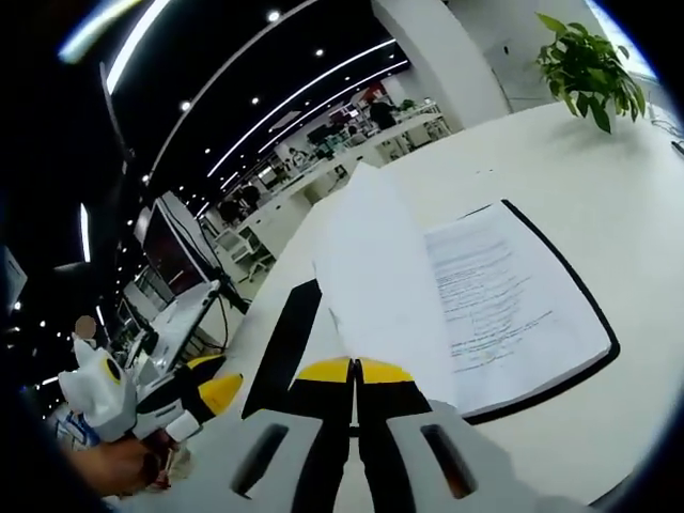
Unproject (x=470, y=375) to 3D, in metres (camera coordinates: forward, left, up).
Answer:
(0.161, -0.106, -0.100)

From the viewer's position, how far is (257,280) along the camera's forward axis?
3.059m

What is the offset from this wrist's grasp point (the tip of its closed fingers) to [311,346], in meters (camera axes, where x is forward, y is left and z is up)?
(0.199, 0.064, -0.067)

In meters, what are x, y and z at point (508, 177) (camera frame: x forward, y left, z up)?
(0.366, -0.330, 0.177)

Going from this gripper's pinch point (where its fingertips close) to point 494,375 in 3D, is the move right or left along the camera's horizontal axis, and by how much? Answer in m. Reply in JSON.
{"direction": "right", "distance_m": 0.118}

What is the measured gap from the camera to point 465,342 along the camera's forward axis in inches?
7.46

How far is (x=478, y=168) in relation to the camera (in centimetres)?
47.0

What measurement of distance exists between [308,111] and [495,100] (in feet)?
16.596

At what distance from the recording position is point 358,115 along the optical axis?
4.278 m

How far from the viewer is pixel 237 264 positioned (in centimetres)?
316.0

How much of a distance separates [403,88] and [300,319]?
22.911 ft

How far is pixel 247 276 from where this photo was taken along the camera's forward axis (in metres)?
3.262

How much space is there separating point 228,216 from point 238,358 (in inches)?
197.61

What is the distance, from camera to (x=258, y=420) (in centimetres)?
5.5

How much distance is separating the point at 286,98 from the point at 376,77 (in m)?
2.851

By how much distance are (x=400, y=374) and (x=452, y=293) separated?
0.606ft

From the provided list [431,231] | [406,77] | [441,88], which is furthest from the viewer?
[406,77]

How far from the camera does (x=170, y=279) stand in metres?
0.531

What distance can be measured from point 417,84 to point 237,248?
20.573 ft

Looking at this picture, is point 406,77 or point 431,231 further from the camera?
point 406,77

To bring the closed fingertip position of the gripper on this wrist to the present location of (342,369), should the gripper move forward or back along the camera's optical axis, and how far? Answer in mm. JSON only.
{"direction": "back", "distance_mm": 30}

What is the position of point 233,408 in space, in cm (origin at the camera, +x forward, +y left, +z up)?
(29.6, 20.5, -25.7)

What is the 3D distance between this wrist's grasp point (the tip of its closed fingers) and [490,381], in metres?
0.122

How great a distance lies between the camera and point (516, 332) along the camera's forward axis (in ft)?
0.525

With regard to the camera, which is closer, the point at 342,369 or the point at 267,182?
the point at 342,369

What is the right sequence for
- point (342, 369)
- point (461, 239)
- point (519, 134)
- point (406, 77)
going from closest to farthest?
1. point (342, 369)
2. point (461, 239)
3. point (519, 134)
4. point (406, 77)

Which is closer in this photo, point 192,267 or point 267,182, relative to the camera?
point 192,267
